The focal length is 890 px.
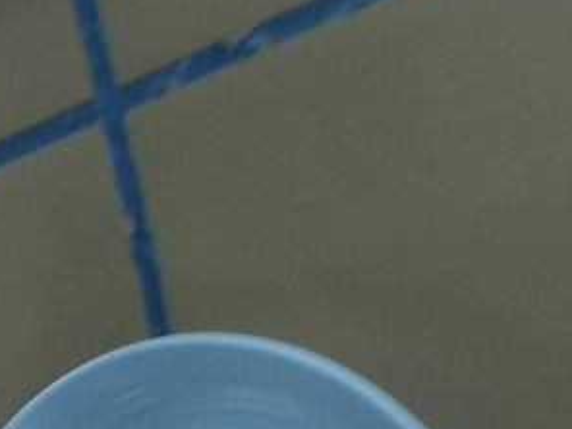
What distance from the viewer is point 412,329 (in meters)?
0.27

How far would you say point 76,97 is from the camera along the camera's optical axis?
33.3cm

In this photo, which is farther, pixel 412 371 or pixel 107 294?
pixel 107 294

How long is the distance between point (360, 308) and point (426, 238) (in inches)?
1.19

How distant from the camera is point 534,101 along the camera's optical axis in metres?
0.27

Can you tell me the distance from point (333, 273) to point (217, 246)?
43mm

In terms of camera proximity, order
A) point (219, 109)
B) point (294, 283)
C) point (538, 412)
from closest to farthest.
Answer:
point (538, 412), point (294, 283), point (219, 109)

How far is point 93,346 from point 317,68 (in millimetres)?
123

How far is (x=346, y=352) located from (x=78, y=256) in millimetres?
106

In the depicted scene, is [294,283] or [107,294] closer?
[294,283]

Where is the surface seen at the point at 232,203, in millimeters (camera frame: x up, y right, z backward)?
(3, -18, -302)

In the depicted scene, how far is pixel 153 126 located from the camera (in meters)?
0.32

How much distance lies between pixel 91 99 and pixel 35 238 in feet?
0.18

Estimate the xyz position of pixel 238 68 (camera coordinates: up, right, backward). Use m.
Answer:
(0.049, -0.016, -0.310)

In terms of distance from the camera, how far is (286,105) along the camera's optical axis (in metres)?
0.30

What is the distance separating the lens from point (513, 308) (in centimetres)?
26.1

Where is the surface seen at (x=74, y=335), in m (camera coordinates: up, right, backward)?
(-0.043, -0.074, -0.318)

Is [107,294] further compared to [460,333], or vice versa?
[107,294]

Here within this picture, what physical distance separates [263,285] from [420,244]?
54 millimetres

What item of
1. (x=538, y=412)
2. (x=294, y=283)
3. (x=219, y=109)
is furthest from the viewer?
(x=219, y=109)

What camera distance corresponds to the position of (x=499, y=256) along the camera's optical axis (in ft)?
0.87

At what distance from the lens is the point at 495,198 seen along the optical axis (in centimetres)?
26.9

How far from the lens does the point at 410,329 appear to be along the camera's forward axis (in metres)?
0.27
